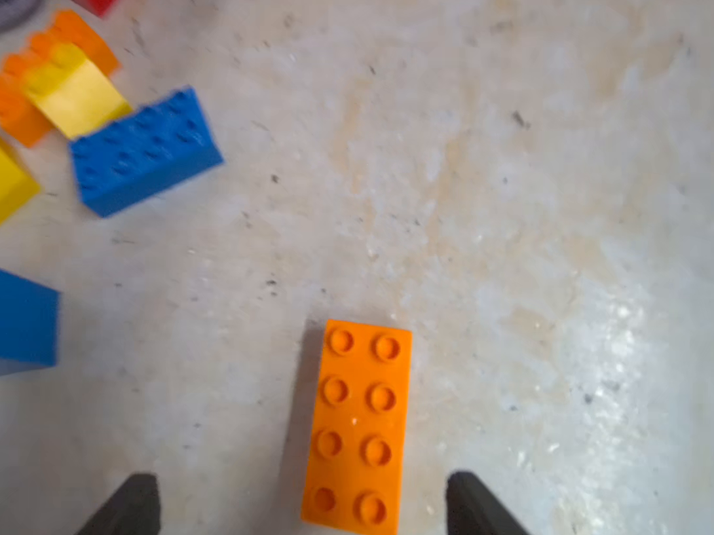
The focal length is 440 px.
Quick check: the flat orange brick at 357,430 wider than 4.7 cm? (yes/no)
no
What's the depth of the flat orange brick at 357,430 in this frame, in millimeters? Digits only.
149
